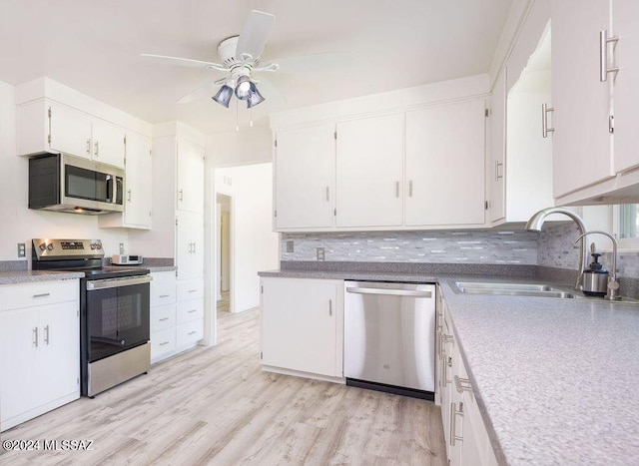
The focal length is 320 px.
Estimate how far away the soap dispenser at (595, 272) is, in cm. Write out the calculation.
Endpoints: (598, 252), (593, 296)
Real span ~ 19.2 cm
Apparent span = sqrt((598 - 593)**2 + (296 - 252)**2) = 44 px
Depth = focal length * real span / apparent span = 320 * 19.2 / 44 = 139.6 cm
